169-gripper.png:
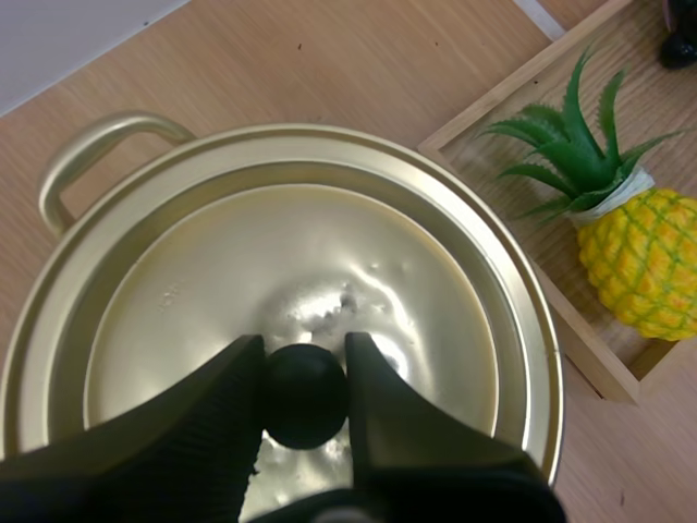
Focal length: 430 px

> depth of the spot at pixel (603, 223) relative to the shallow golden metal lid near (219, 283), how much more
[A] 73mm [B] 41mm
B
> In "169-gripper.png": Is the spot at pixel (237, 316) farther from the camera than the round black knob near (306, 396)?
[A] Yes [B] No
A
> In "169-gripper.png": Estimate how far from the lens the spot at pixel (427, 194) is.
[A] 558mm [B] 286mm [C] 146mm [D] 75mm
C
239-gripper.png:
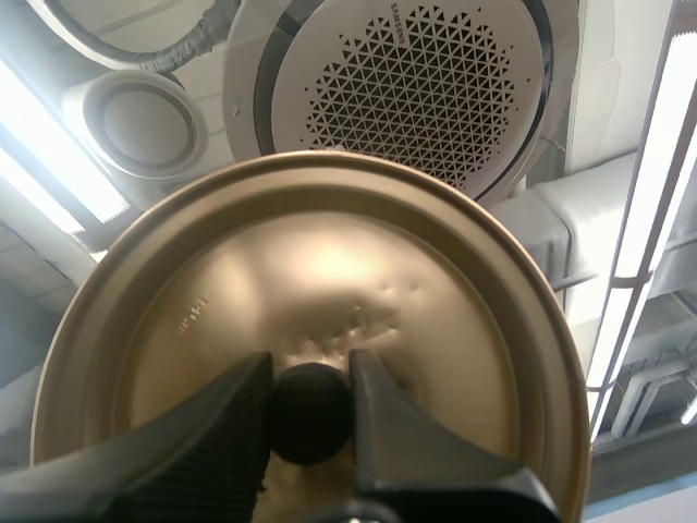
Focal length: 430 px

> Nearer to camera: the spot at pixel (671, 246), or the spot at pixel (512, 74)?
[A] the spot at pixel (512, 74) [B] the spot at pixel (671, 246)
A
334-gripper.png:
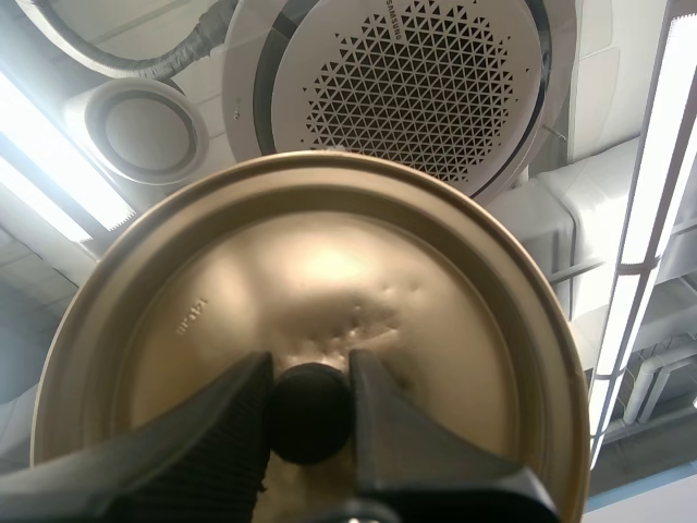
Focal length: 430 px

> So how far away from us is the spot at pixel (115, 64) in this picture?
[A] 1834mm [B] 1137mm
B
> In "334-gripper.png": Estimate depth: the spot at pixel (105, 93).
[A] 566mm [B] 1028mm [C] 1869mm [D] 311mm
B
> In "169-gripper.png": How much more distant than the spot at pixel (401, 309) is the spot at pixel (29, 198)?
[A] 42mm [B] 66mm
B
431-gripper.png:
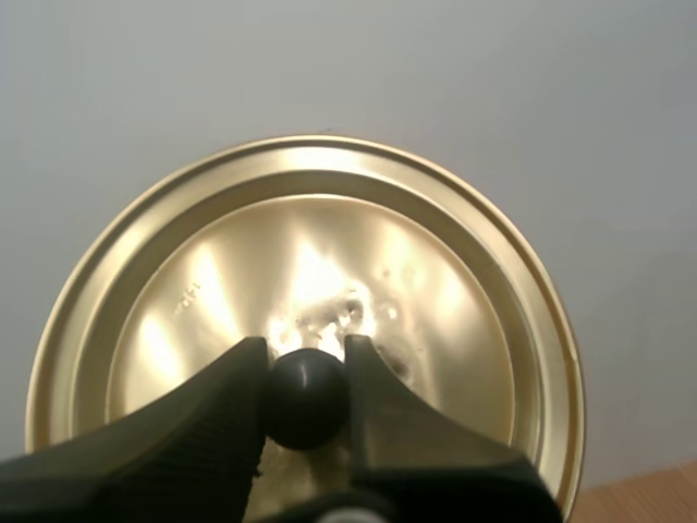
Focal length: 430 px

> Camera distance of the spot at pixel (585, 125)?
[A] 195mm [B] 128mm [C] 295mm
C
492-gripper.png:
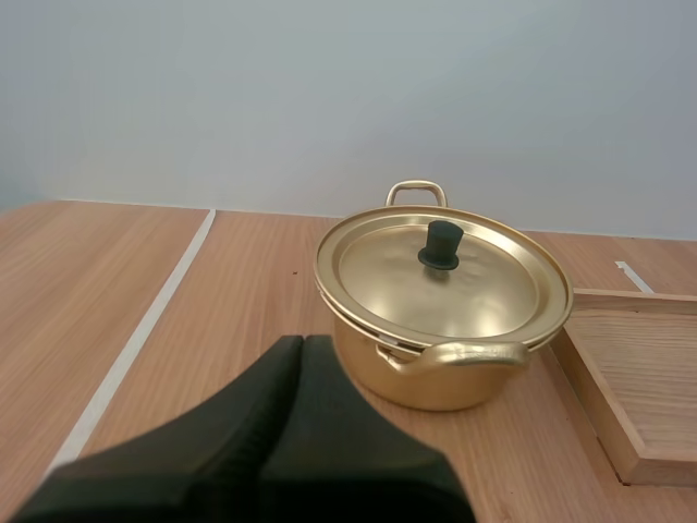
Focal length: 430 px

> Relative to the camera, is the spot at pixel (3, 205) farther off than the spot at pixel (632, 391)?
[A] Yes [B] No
A
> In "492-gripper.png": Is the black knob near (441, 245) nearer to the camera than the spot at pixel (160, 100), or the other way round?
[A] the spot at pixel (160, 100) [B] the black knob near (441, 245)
B
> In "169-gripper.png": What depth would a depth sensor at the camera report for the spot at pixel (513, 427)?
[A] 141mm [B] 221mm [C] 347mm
A
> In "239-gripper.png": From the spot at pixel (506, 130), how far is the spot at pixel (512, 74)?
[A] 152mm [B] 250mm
A
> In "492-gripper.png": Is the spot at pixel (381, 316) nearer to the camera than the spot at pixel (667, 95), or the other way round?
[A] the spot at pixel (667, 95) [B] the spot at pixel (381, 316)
B
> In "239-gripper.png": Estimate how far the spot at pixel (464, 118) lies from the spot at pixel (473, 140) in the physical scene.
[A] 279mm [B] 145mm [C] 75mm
C
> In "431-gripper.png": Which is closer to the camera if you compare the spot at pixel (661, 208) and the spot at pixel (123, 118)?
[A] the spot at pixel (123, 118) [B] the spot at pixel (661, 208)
A
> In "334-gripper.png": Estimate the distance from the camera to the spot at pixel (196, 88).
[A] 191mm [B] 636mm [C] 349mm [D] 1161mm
D
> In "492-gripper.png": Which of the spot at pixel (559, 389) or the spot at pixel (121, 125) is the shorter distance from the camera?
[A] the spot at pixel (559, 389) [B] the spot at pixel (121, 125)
A
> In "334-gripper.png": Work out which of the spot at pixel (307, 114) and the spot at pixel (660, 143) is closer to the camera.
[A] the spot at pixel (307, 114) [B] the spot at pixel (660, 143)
A
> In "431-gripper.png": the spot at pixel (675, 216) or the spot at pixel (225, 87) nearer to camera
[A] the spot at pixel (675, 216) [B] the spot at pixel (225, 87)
B
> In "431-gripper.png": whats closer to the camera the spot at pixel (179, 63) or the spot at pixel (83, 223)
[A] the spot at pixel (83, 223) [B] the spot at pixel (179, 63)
B
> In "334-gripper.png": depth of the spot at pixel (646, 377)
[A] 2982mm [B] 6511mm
A
